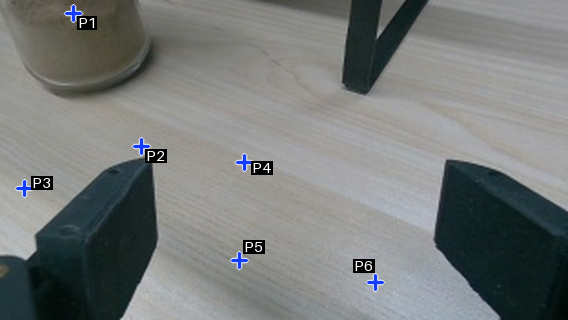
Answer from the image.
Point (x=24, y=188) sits 0.080 m from the camera.
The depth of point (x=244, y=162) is 0.084 m.
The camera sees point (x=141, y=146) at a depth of 0.088 m.
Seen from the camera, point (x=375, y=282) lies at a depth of 0.066 m.
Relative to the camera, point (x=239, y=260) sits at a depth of 0.068 m.
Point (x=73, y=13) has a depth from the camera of 0.090 m.
